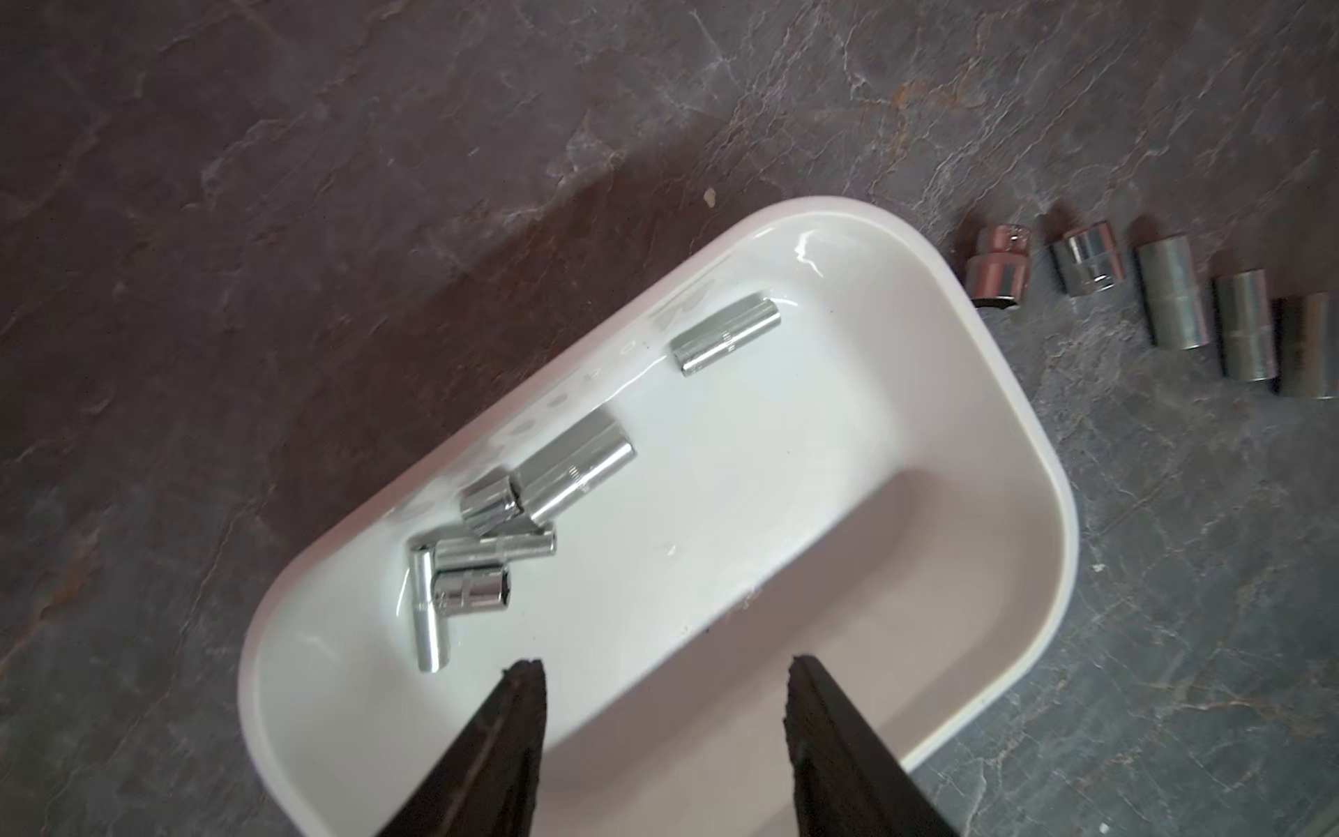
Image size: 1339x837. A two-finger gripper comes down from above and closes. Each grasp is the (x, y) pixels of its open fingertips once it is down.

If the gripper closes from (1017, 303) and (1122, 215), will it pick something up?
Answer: Yes

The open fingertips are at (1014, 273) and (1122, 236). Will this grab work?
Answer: Yes

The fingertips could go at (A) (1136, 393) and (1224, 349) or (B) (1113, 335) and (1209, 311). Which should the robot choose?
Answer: B

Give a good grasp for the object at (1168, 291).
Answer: [[1133, 205], [1174, 386]]

